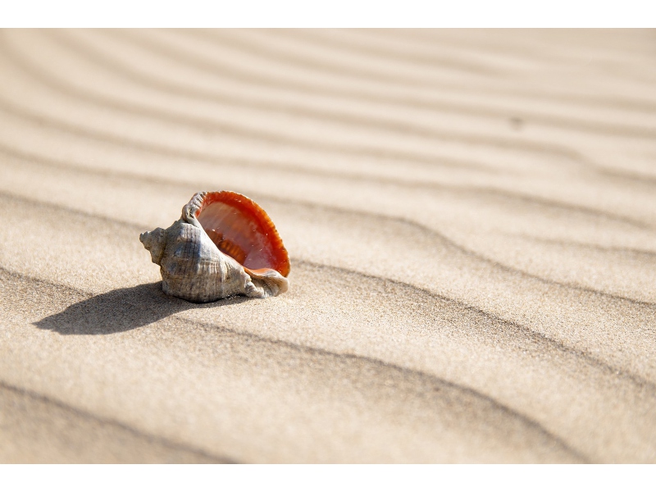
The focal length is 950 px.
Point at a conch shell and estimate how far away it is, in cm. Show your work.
Position in the image: (220, 250)
Opposite edges: (139, 239), (289, 257)
Apparent size = sqrt((289 - 139)^2 + (257 - 239)^2) = 151 px
Physical size ≈ 8.3 cm
Depth = focal length * physical size / apparent size = 950 * 8.3 / 151 = 52.2 cm
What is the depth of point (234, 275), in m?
0.52
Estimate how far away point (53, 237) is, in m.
0.58
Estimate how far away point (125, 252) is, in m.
0.58
